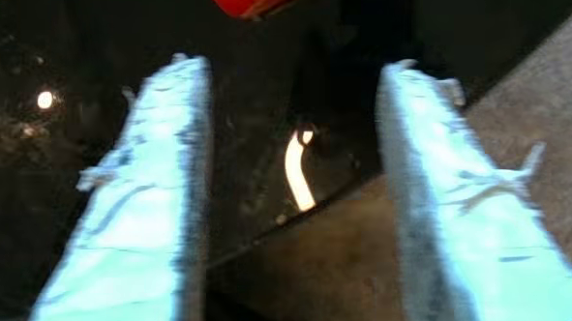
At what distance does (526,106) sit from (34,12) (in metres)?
0.544

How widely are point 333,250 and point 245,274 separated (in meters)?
0.112

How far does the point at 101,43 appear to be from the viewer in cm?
26.3

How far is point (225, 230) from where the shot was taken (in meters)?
0.267

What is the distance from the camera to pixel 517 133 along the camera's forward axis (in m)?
0.678

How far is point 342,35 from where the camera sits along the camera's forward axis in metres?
0.247

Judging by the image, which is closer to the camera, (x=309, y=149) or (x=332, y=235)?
(x=309, y=149)

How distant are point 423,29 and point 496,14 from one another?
0.027 m

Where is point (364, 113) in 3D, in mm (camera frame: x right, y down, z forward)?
(30, -19, 251)

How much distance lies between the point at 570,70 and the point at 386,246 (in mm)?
270

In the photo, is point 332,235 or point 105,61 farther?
point 332,235

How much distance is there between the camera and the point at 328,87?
9.92 inches

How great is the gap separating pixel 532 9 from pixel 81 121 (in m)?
0.190

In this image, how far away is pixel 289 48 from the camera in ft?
0.825

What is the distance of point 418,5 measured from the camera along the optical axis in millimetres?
241

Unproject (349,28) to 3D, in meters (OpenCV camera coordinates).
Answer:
(0.024, -0.052, 0.247)

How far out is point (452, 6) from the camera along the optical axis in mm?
240

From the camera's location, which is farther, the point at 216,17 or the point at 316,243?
the point at 316,243

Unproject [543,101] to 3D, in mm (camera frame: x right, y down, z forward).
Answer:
(266, -63, 667)

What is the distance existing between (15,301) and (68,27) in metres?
0.133

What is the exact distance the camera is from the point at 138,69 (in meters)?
0.261
